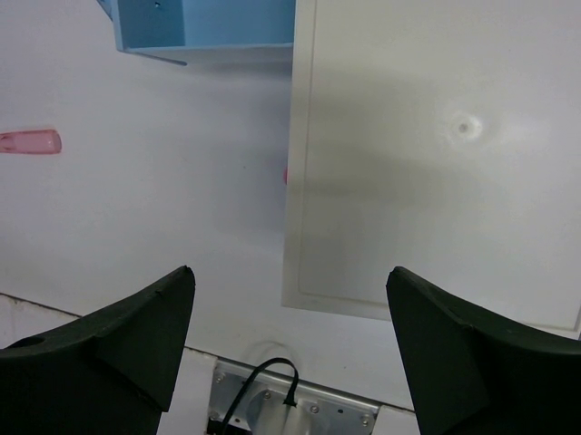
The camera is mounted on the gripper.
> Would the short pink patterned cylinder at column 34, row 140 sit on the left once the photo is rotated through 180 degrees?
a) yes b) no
b
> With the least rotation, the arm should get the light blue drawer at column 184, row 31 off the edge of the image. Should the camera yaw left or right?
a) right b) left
a
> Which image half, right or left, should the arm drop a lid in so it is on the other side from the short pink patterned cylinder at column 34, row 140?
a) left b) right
b
